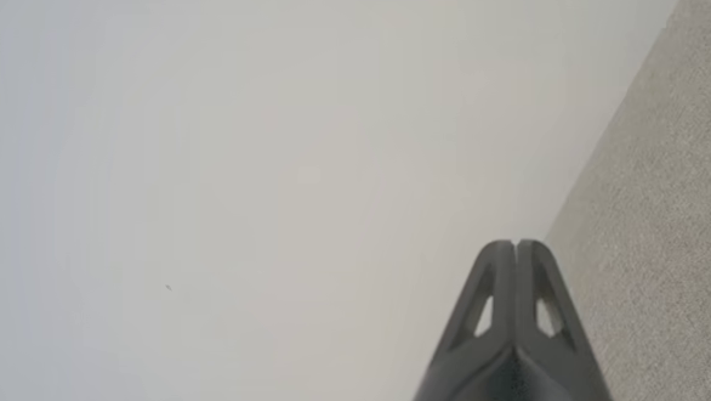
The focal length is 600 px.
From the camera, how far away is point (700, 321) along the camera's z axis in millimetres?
218

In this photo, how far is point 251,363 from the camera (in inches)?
28.63

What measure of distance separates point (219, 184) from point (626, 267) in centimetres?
46.5

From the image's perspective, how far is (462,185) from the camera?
64.4 cm

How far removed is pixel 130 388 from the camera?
31.29 inches

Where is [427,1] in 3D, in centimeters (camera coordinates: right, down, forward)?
(6.5, -18.5, 54.9)

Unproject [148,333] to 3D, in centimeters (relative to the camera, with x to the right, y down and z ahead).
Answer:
(-22.2, 14.7, 75.4)

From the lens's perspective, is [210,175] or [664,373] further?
[210,175]

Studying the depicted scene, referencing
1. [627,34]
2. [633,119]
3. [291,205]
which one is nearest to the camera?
[633,119]

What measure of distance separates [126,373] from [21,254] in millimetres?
184

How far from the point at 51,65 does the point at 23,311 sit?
0.898 feet

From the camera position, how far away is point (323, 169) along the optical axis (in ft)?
2.108

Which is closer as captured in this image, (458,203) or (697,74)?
(697,74)

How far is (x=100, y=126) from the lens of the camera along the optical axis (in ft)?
2.021

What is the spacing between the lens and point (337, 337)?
69.9cm

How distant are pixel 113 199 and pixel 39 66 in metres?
0.146

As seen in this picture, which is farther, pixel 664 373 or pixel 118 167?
pixel 118 167

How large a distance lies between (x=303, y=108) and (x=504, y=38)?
0.698 feet

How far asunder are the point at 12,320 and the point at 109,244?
0.414 feet

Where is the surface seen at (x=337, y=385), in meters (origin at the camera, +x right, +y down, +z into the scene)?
(-0.016, 0.209, 0.718)

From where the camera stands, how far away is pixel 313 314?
2.275 ft

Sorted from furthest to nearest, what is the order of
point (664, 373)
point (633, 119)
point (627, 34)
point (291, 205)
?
point (291, 205), point (627, 34), point (633, 119), point (664, 373)

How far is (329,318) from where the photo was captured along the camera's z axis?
2.275ft
